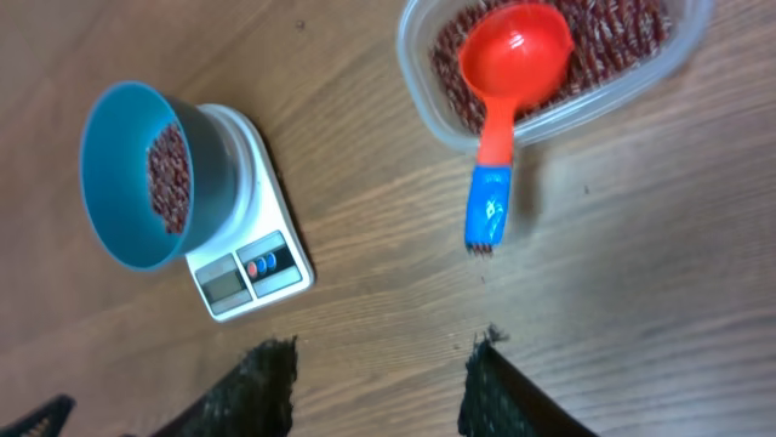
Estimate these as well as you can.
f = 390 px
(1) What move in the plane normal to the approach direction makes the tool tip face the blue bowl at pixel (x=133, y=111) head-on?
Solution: 24.4cm left / 0.8cm up
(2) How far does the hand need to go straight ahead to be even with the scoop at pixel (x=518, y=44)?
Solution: about 21.3cm
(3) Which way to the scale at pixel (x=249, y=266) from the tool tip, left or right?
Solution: left
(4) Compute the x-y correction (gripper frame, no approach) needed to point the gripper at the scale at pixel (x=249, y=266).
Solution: 14.2cm left / 14.5cm down
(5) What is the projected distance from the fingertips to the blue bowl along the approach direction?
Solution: about 31.0cm
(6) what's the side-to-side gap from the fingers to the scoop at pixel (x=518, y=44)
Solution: 8.8cm right
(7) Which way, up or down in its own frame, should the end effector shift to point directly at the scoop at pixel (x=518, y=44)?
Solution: up
